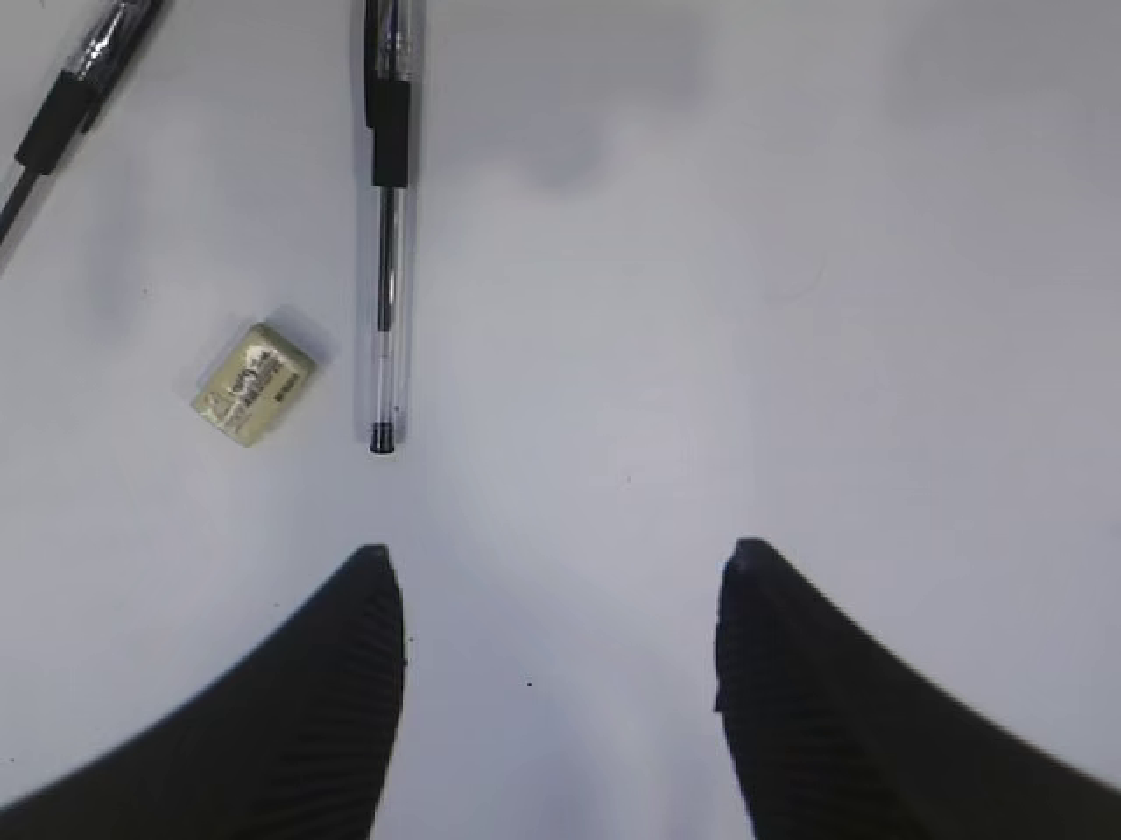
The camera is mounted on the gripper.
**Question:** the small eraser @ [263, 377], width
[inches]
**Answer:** approximately 0.9 inches

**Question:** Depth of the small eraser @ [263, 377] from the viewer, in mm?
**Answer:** approximately 261 millimeters

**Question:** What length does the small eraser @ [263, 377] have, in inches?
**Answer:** approximately 1.3 inches

